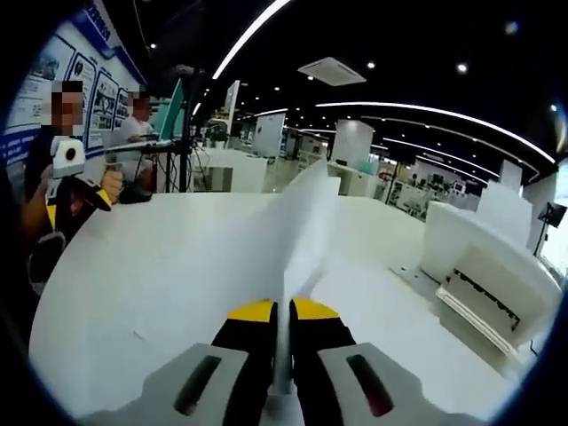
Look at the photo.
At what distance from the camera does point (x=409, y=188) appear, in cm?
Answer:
Looks like 403.2 centimetres.
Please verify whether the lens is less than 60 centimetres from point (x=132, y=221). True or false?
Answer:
True.
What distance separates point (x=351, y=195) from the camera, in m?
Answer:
Roughly 3.424 metres from the viewpoint.
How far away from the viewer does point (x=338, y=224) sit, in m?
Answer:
The depth is 0.482 metres.
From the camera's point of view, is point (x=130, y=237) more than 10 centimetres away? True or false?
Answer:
True.
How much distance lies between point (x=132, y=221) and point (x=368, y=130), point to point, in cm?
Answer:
Approximately 602.6 centimetres.
